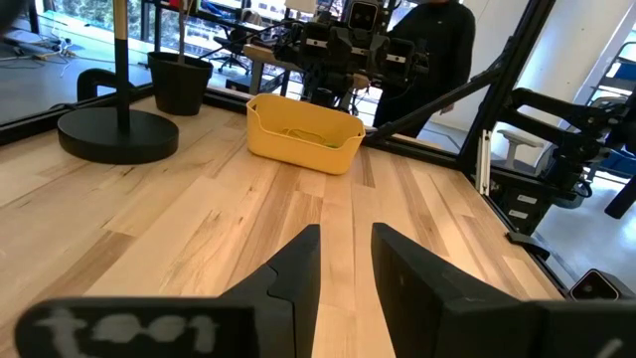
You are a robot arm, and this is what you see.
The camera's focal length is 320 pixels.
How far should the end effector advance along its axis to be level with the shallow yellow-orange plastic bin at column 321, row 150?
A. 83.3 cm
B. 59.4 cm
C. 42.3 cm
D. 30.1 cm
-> C. 42.3 cm
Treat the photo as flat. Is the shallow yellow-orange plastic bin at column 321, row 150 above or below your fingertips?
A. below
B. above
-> B. above
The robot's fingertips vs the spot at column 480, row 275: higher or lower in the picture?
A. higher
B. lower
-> A. higher
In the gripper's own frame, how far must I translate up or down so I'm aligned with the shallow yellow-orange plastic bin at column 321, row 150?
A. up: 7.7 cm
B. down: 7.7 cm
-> B. down: 7.7 cm
